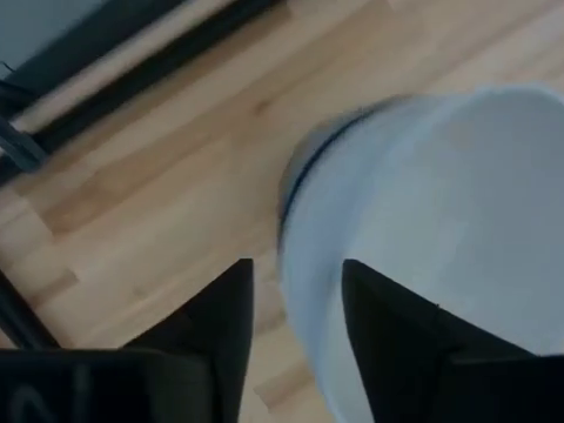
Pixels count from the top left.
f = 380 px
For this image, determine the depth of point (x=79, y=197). roughly 338 millimetres
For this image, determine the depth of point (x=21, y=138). roughly 300 millimetres
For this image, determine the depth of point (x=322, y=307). roughly 138 millimetres
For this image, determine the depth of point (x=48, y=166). roughly 332 millimetres
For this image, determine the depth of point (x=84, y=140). roughly 331 millimetres
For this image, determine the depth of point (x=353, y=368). roughly 144 millimetres
